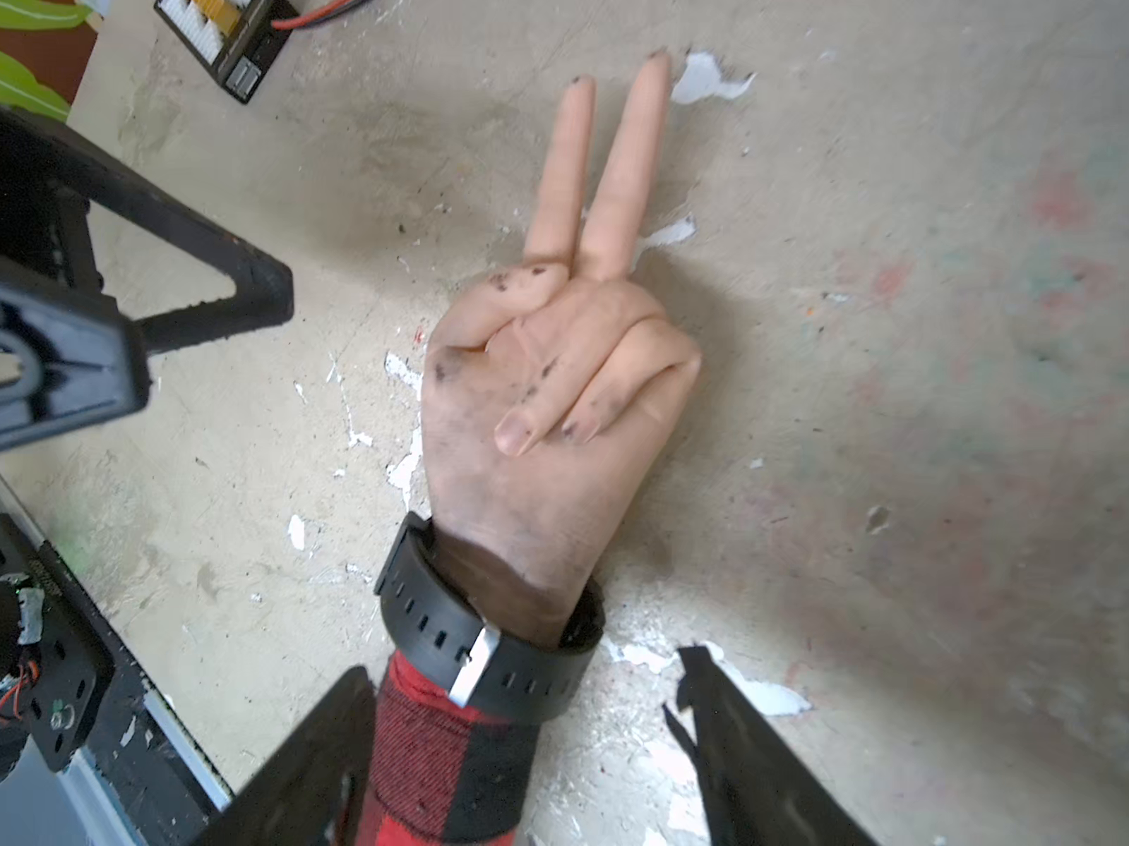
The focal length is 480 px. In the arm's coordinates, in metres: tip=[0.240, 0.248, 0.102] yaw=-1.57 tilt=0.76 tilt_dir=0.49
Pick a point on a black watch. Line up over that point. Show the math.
Black watch: pixel (499, 677)
Spot straight below the gripper: (631, 613)
Error right in the image ≈ -0.022 m
Error up in the image ≈ -0.007 m
Image right, in the arm's axes = (cos(yaw), sin(yaw)) = (cos(-1.57), sin(-1.57)) = (0.001, -1.000)
Image up, in the arm's axes = (-sin(yaw), cos(yaw)) = (1.000, 0.001)
Move = error right × image right + error up × image up = -0.022 × (0.001, -1.000) + (-0.007) × (1.000, 0.001) = (-0.007, 0.022) m
Goal = tip + move = (0.240, 0.248) + (-0.007, 0.022) = (0.233, 0.270) m
Distance to move = √((-0.007)² + 0.022²) = 0.023 m
Lined up before the move (within 0.02 m)? 0.023 ≥ 0.02, so no
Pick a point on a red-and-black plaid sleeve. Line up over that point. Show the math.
Red-and-black plaid sleeve: pixel (452, 759)
Spot straight below the gripper: (631, 613)
Error right in the image ≈ -0.038 m
Error up in the image ≈ -0.030 m
Image right, in the arm's axes = (cos(yaw), sin(yaw)) = (cos(-1.57), sin(-1.57)) = (0.001, -1.000)
Image up, in the arm's axes = (-sin(yaw), cos(yaw)) = (1.000, 0.001)
Move = error right × image right + error up × image up = -0.038 × (0.001, -1.000) + (-0.030) × (1.000, 0.001) = (-0.030, 0.038) m
Goal = tip + move = (0.240, 0.248) + (-0.030, 0.038) = (0.210, 0.286) m
Distance to move = √((-0.030)² + 0.038²) = 0.048 m
Lined up before the move (within 0.02 m)? 0.048 ≥ 0.02, so no
